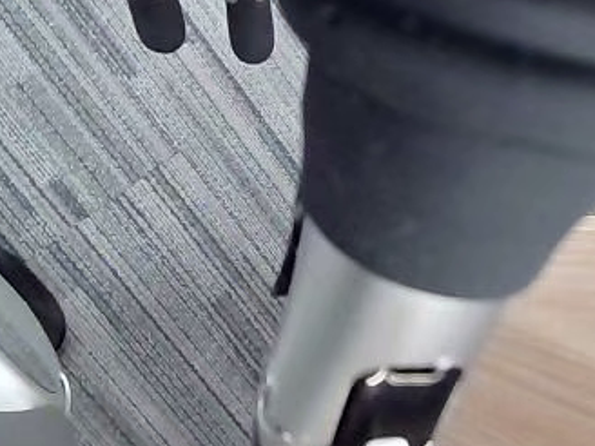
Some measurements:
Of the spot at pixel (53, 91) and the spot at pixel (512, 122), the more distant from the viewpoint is the spot at pixel (53, 91).
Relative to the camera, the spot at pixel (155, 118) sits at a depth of 0.58 meters.
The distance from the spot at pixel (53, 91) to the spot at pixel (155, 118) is 0.10 meters.
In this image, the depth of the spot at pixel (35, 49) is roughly 0.54 meters.
